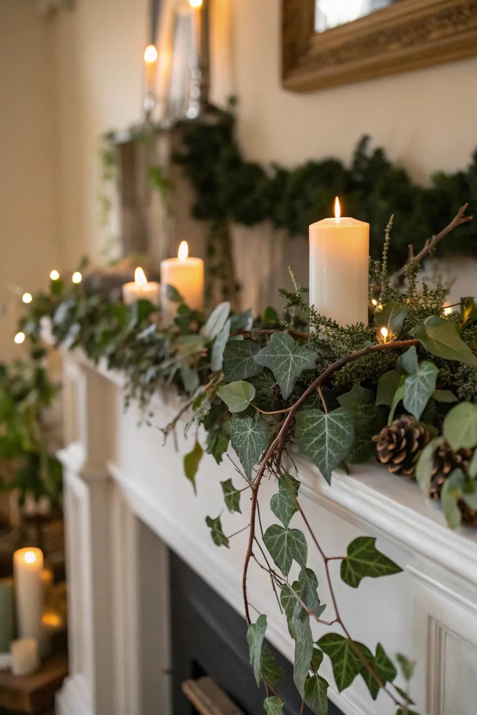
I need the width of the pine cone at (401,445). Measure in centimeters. 5.9 cm
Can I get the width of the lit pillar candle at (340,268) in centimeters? 6.8 cm
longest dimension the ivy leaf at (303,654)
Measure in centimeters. 8.4 cm
